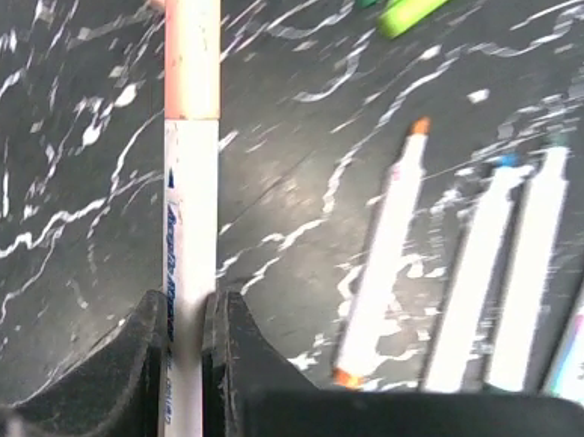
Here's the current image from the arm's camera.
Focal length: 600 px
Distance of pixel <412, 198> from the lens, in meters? 0.247
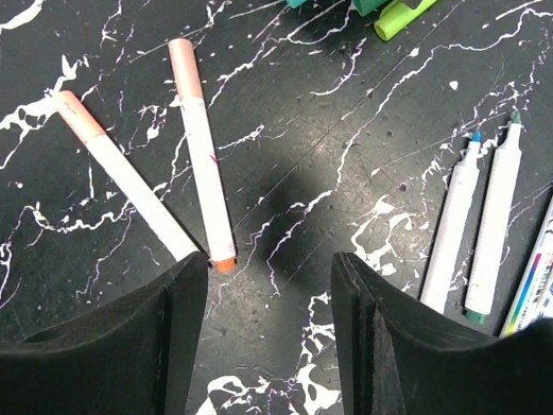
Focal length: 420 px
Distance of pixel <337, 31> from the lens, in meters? 0.217
